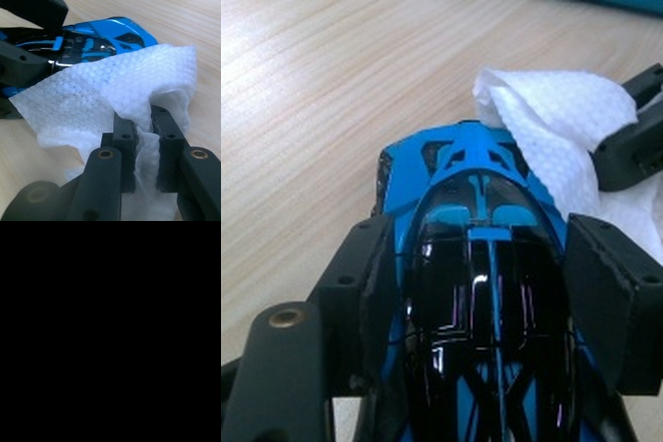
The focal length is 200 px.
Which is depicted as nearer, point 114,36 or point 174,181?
point 174,181

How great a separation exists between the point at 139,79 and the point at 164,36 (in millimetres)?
86

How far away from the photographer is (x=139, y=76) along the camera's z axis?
0.085 meters

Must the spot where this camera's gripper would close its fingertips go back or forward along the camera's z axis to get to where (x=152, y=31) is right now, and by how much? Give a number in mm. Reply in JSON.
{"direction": "forward", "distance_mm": 46}

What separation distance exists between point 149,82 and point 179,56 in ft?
0.068

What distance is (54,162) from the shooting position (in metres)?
0.118

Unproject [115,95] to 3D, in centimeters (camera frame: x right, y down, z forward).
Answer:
(0.2, -0.7, 8.6)

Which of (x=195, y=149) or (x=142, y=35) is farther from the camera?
(x=142, y=35)

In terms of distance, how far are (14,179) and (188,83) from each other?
0.353 feet

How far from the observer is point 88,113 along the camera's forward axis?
0.095 m

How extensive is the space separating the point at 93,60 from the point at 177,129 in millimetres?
69

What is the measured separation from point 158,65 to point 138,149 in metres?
0.037

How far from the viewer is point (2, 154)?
128 mm

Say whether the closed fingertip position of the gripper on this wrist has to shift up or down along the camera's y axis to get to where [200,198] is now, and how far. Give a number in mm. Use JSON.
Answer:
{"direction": "down", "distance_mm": 16}

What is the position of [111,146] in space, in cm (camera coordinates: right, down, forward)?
(0.1, 1.3, 7.3)

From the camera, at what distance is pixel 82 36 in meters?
0.130

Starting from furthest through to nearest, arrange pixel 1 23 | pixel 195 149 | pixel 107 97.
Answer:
pixel 1 23, pixel 107 97, pixel 195 149

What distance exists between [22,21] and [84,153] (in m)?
0.168

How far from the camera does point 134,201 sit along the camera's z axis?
0.077 meters

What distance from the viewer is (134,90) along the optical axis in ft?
0.270

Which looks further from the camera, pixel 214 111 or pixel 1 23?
pixel 1 23

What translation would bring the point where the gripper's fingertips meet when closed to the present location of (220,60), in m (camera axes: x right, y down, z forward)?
(0.059, -0.040, 0.019)

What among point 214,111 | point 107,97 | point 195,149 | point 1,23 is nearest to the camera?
point 195,149

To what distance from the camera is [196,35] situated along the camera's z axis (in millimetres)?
146

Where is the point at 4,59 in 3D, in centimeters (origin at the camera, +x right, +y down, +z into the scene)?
(-4.7, -2.3, 9.2)

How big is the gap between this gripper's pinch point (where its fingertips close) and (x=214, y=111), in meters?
0.046

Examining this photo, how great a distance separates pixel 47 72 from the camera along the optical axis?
110 millimetres
